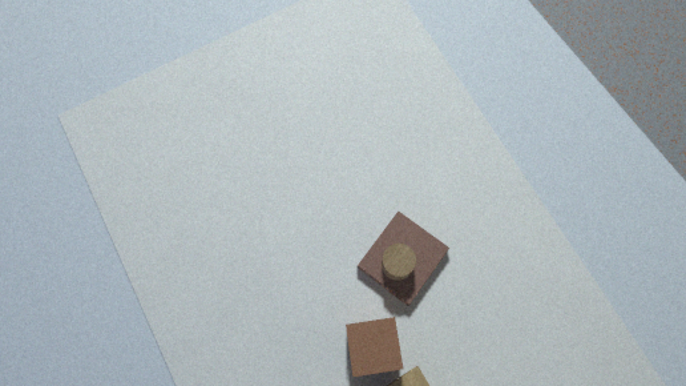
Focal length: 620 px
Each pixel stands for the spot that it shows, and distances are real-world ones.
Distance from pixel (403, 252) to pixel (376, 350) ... 8.1 cm
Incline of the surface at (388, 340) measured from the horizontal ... 0°
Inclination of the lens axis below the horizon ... 74°
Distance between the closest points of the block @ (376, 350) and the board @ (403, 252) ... 1.8 cm
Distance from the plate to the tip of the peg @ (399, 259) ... 2.2 cm
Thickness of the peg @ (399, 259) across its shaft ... 2.7 cm
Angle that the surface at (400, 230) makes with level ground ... 0°
